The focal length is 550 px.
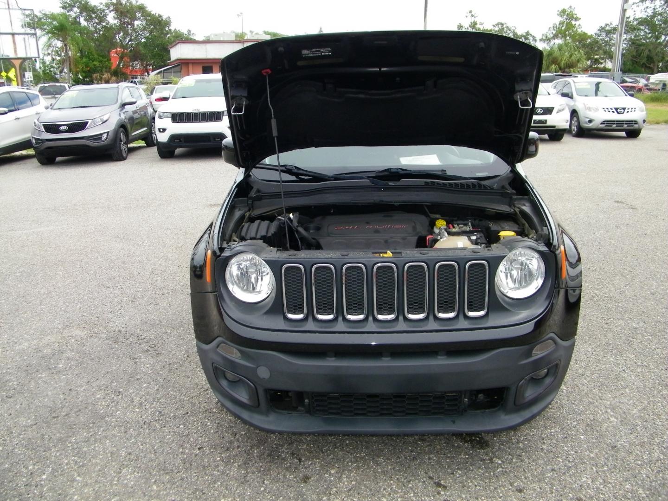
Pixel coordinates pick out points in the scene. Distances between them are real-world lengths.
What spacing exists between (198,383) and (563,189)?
6.98 meters

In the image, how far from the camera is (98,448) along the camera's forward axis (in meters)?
2.70

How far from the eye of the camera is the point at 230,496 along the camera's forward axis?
7.75ft

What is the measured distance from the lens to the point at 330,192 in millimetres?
3287

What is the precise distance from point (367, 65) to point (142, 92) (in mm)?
13277

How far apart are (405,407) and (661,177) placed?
29.3 feet

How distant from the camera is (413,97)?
10.8ft

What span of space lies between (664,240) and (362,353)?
5045mm

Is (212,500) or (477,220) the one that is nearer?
(212,500)

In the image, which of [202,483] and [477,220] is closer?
[202,483]

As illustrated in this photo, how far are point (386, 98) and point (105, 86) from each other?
11.9 m

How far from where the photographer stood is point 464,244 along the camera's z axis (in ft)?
9.66

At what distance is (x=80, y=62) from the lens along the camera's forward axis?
48.2 meters

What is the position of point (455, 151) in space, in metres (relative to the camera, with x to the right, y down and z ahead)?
(0.83, -0.67, 3.72)

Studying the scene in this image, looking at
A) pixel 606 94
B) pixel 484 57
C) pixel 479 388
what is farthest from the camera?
pixel 606 94

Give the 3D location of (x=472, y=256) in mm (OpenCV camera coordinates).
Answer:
(579, 24, 2287)

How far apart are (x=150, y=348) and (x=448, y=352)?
2288mm

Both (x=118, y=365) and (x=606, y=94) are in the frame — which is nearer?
(x=118, y=365)

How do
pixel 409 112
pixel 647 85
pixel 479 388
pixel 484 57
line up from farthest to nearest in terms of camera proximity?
1. pixel 647 85
2. pixel 409 112
3. pixel 484 57
4. pixel 479 388

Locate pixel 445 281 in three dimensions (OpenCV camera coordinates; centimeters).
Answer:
(46, 13, 228)

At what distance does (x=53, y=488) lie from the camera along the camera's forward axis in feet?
8.00

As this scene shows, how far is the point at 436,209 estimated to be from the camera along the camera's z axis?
338 centimetres

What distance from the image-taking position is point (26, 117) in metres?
12.9
